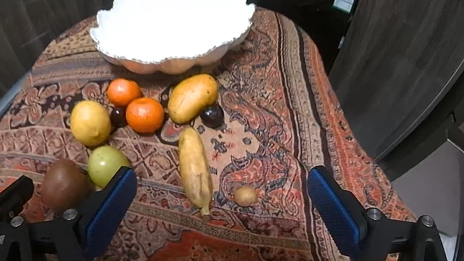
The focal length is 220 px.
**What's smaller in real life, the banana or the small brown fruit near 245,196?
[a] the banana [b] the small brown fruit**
b

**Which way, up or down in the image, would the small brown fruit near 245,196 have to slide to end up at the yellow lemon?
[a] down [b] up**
b

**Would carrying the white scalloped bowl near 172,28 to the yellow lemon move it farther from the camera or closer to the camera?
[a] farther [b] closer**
b

